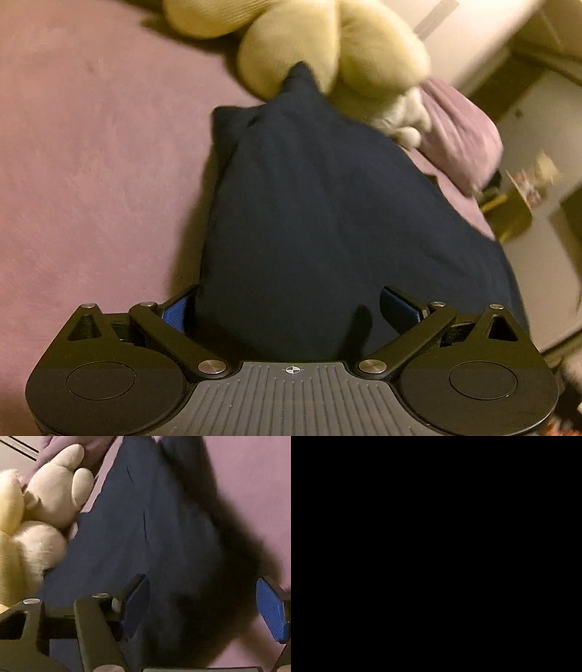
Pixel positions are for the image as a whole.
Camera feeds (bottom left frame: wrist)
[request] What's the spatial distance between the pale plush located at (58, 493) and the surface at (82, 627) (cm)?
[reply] Estimated: 64.9 centimetres.
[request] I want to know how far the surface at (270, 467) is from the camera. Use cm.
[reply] The camera is 21.5 centimetres from the surface at (270, 467).
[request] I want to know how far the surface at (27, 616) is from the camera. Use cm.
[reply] The surface at (27, 616) sits about 8.6 centimetres away.
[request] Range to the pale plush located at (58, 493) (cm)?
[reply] Depth: 68.5 centimetres.
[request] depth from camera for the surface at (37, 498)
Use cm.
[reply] It's roughly 68.9 centimetres from the lens.
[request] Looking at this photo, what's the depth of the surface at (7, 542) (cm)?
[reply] Estimated at 58.6 centimetres.
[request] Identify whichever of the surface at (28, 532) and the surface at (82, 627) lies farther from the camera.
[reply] The surface at (28, 532) lies farther out.
